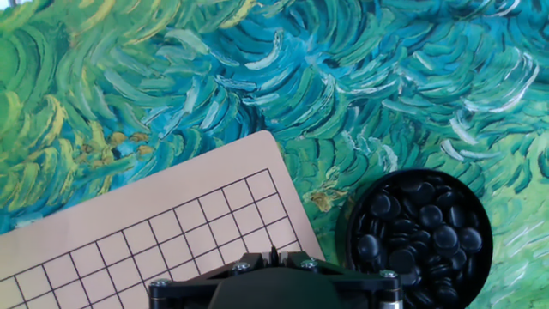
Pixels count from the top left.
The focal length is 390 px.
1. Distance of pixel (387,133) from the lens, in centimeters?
37.8
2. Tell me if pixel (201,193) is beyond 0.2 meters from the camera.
yes
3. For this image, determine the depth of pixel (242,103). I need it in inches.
14.1
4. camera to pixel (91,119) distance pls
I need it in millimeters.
338
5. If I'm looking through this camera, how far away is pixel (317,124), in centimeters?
36.8
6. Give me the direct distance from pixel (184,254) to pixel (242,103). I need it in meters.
0.145
